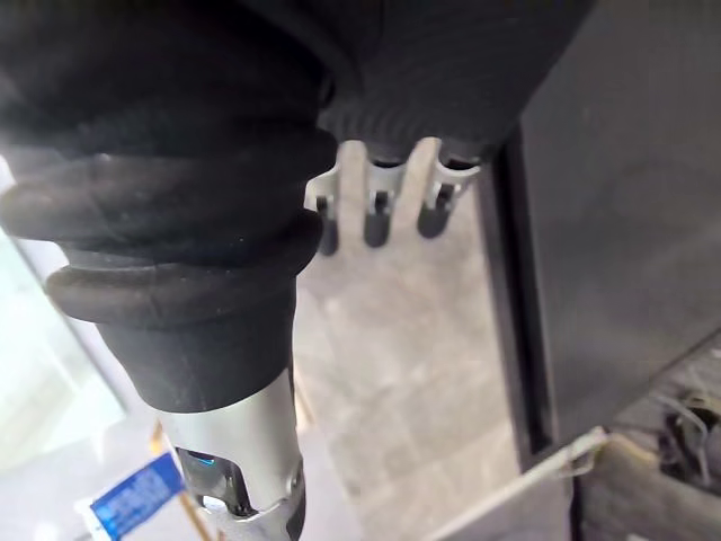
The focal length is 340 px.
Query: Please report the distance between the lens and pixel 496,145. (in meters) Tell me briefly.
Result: In camera coordinates, pixel 496,145 has a depth of 0.103 m.
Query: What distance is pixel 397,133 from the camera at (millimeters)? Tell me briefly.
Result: From where the picture was taken, pixel 397,133 is about 91 mm away.
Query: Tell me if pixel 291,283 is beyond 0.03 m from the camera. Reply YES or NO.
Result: YES.
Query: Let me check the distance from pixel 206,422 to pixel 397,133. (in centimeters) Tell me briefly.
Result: distance from pixel 206,422 to pixel 397,133 is roughly 8.6 cm
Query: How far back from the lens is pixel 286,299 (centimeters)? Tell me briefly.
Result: Measured from the camera, pixel 286,299 is 7.4 cm away.
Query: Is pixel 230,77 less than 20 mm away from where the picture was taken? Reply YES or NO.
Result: NO.
